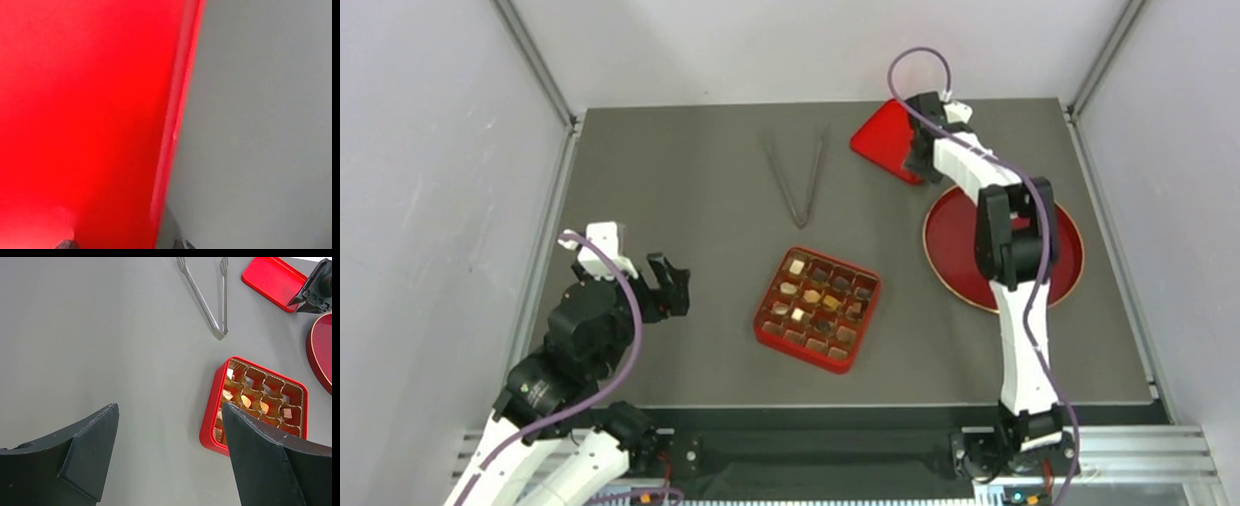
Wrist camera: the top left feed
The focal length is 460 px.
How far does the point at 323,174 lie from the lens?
142 mm

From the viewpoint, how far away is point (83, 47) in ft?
0.454

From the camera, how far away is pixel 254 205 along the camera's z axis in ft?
0.472

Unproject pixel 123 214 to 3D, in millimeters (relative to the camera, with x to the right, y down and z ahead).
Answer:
(-14, 29, 144)

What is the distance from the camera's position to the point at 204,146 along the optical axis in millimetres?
142

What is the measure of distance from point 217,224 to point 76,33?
73 mm

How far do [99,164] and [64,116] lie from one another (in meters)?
0.018

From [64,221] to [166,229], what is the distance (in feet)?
0.108

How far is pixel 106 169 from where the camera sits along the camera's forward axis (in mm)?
142

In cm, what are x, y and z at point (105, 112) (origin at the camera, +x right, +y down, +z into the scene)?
(-1.8, -0.3, 14.0)

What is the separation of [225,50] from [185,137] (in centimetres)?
2.8

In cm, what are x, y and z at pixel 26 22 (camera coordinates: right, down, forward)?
(-4.1, -3.0, 13.8)

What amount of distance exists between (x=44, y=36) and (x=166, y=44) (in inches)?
1.42

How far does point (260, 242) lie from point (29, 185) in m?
0.076

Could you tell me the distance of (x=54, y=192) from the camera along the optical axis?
0.143 meters

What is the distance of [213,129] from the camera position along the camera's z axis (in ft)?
0.466

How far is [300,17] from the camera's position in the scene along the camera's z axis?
0.139 meters

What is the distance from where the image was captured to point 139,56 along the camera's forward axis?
0.139 meters
